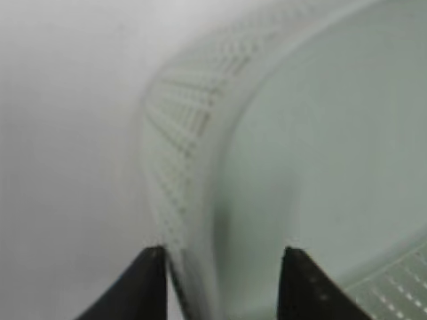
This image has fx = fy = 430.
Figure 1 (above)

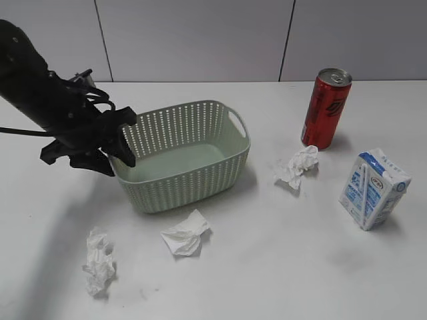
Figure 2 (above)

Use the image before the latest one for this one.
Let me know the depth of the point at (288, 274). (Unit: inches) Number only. 4.1
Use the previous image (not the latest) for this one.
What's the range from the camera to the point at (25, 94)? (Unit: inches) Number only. 5.3
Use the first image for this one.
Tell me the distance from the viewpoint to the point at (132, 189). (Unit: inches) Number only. 6.3
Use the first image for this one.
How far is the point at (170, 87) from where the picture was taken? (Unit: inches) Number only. 6.3
